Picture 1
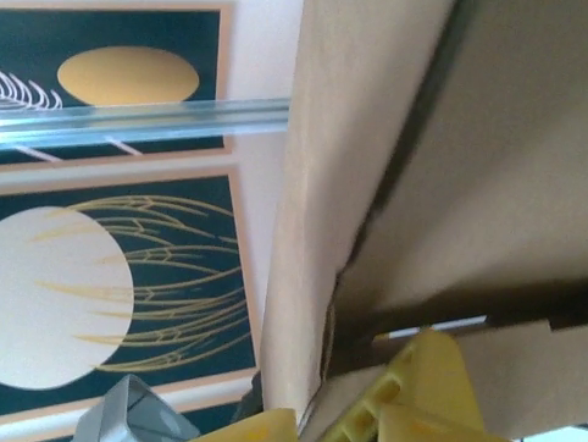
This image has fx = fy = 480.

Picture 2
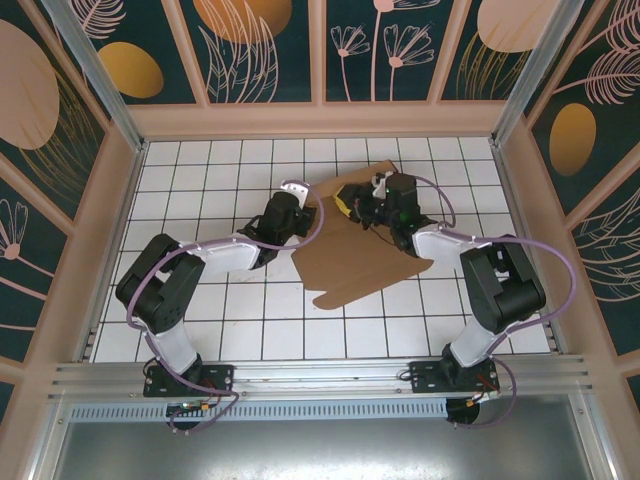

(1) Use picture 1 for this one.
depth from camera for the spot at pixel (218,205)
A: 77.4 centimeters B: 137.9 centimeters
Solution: A
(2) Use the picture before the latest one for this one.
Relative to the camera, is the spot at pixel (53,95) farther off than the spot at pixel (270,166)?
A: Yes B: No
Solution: B
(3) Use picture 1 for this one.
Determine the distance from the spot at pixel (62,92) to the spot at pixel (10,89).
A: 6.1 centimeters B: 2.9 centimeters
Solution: A
